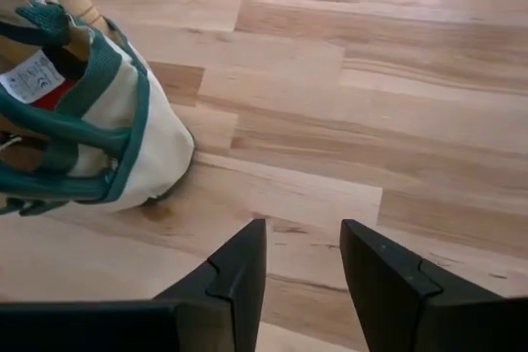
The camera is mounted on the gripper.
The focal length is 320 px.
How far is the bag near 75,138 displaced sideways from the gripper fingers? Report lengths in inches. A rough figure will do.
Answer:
Around 5 in to the left.
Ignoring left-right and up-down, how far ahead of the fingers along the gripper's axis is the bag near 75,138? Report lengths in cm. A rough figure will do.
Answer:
Around 6 cm forward.
